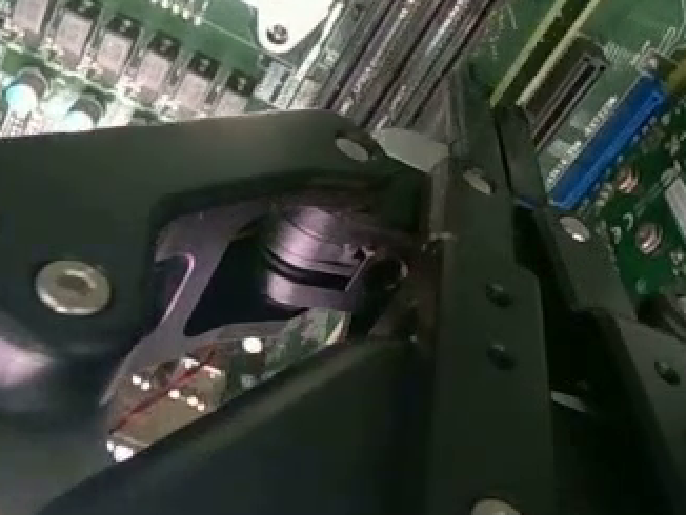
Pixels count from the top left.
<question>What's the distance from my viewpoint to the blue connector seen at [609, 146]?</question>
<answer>Approximately 20.2 cm.</answer>
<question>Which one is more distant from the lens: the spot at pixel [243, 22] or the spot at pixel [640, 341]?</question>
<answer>The spot at pixel [243, 22] is further away.</answer>
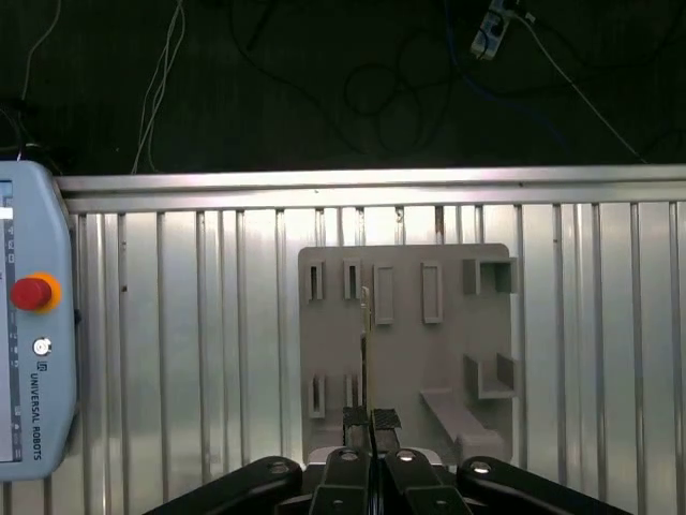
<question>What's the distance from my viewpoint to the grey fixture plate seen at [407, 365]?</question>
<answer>Approximately 41.6 cm.</answer>
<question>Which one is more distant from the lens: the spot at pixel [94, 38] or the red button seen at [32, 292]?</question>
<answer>The spot at pixel [94, 38] is further away.</answer>
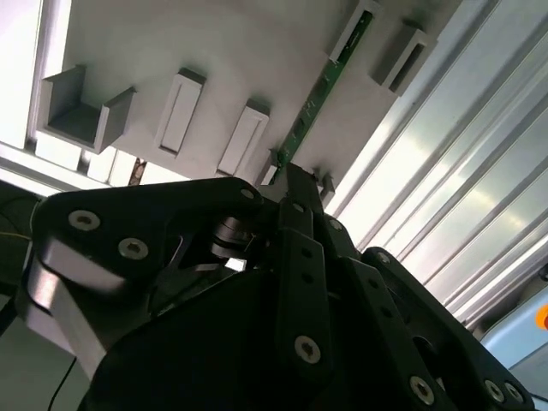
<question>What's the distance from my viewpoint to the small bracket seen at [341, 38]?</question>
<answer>Approximately 19.0 cm.</answer>
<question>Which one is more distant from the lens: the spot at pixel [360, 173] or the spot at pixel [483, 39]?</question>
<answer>The spot at pixel [360, 173] is further away.</answer>
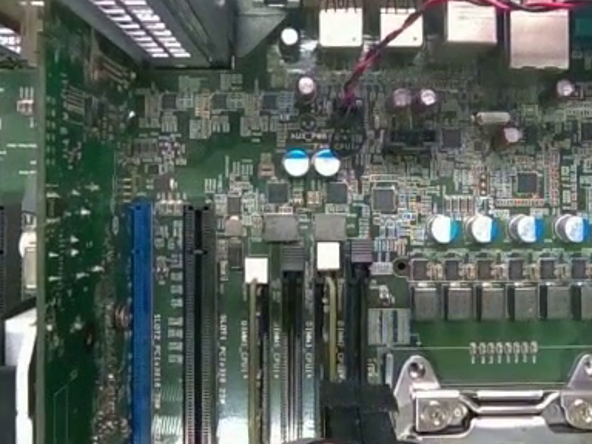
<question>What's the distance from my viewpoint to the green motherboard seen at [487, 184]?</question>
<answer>Approximately 19.3 cm.</answer>
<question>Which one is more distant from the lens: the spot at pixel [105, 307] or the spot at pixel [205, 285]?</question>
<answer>The spot at pixel [205, 285] is further away.</answer>
